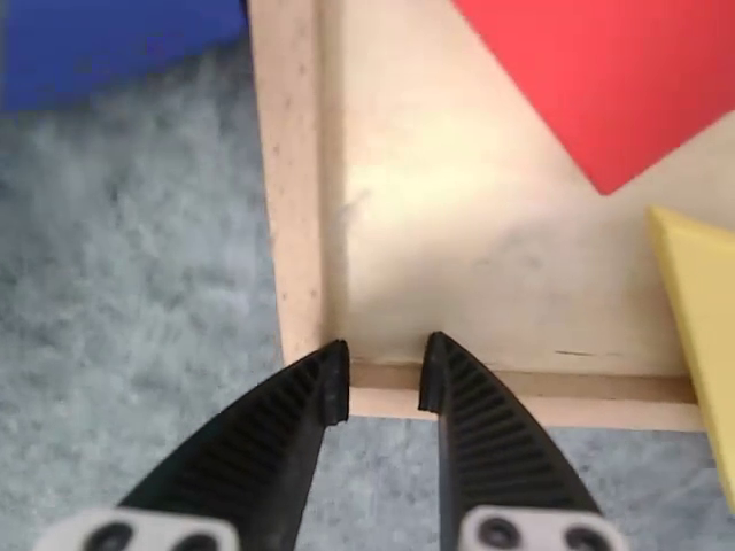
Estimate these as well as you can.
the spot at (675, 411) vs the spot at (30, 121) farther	the spot at (675, 411)
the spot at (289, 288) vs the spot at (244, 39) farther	the spot at (289, 288)
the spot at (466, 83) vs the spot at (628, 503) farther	the spot at (628, 503)
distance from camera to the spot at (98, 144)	10.1 cm
